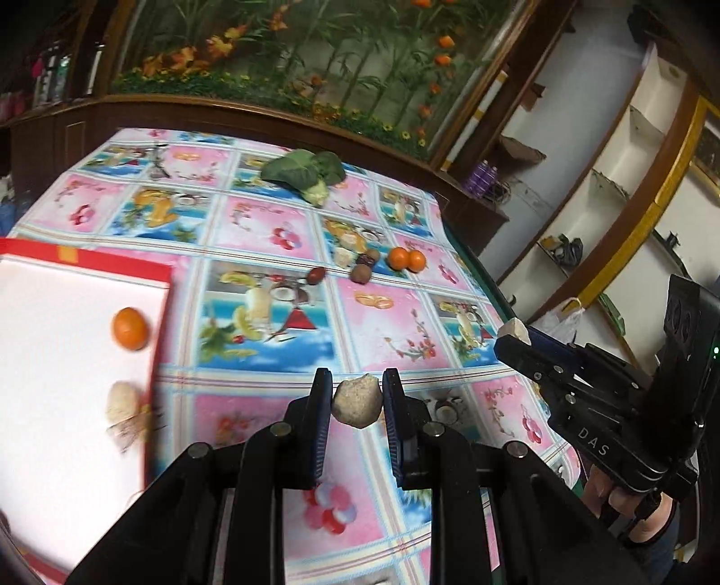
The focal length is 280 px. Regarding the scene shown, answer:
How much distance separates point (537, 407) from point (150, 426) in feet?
1.432

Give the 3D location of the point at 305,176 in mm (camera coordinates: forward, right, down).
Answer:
(384, -77, -195)

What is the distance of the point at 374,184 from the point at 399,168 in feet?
2.744

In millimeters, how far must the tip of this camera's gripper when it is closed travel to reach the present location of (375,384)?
20

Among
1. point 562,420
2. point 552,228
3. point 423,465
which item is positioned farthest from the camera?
point 552,228

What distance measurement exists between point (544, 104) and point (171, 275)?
2.062m

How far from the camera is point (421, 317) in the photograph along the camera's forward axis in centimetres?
33.2

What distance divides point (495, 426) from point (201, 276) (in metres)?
0.341

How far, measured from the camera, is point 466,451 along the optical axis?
62 mm

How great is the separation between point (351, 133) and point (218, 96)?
61.3cm

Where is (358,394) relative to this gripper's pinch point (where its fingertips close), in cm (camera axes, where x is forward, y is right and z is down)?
(-2.4, 0.1, 0.1)

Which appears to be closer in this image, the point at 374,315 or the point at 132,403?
the point at 132,403

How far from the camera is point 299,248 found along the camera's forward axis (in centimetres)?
31.9

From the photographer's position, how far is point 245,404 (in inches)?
6.89

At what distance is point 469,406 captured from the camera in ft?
0.869

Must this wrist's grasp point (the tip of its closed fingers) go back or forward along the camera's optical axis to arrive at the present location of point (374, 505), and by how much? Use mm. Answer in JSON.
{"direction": "forward", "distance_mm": 29}

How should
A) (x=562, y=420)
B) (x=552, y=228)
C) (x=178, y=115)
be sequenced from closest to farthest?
(x=562, y=420), (x=178, y=115), (x=552, y=228)

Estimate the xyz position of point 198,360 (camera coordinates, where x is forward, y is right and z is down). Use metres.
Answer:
(0.179, -0.117, 0.041)

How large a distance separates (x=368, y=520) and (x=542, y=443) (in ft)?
0.863

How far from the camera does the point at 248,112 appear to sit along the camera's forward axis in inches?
33.74

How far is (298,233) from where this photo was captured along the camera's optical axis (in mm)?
341

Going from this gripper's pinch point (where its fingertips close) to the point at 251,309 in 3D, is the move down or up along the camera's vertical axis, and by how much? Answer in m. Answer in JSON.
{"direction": "up", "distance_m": 0.031}

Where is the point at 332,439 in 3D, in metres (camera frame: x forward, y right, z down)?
(0.185, -0.017, 0.098)

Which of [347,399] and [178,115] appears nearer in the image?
[347,399]

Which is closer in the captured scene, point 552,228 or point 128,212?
point 128,212

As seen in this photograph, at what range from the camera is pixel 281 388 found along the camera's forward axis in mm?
197

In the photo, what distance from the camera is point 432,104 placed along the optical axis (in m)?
1.085
